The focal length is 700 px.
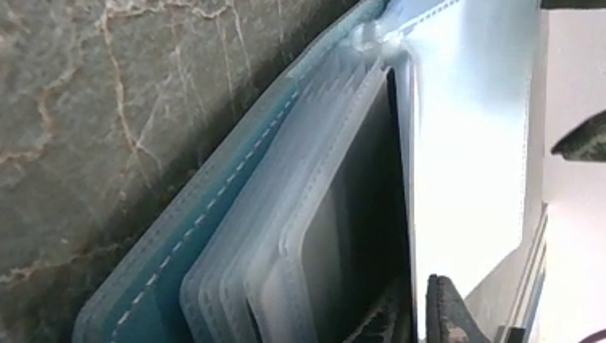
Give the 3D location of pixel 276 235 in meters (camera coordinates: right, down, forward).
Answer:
(-0.003, 0.009, 0.098)

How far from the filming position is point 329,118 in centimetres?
11.9

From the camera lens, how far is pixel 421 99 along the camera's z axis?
152 millimetres

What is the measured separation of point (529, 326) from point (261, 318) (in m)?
0.484

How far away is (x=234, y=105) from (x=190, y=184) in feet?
0.058

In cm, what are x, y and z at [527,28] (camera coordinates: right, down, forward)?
(5.7, -3.6, 17.1)

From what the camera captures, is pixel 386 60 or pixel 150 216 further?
pixel 386 60

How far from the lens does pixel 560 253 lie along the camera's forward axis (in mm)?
650

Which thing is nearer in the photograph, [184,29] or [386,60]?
[184,29]

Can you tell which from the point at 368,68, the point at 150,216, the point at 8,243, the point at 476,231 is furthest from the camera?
the point at 476,231

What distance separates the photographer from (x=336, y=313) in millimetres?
120

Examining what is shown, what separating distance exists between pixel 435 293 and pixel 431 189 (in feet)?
0.134

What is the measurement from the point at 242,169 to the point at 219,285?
0.023 metres

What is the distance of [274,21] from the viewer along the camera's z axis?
126 millimetres

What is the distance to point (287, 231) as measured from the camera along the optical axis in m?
0.099

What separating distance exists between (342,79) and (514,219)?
91 millimetres

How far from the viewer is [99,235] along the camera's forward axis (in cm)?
9.0

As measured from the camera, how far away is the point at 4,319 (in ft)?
0.255

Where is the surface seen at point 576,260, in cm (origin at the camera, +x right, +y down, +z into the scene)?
(26.6, 8.6, 64.5)

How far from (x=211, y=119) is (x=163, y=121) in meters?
0.012

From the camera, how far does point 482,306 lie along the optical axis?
349mm

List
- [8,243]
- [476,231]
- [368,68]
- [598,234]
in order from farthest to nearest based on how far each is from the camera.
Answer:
[598,234] > [476,231] > [368,68] > [8,243]

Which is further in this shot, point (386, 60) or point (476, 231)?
point (476, 231)
